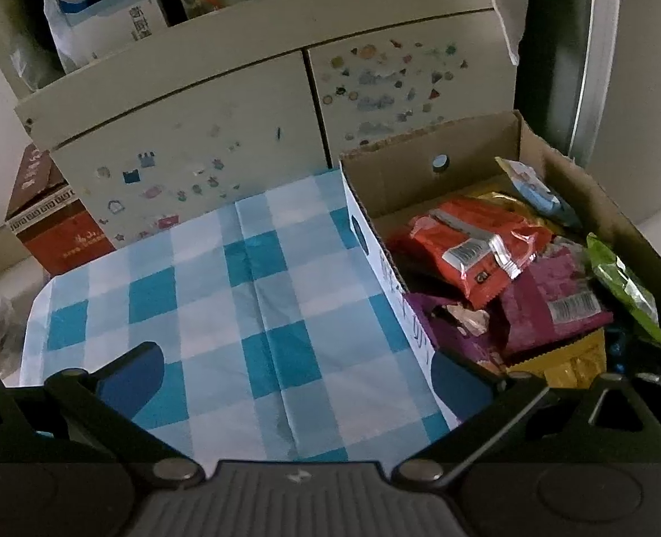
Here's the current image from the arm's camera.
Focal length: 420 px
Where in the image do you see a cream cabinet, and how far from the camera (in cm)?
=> [255, 108], 37.4 centimetres
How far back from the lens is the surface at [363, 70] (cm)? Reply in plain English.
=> Somewhere near 38.0 centimetres.
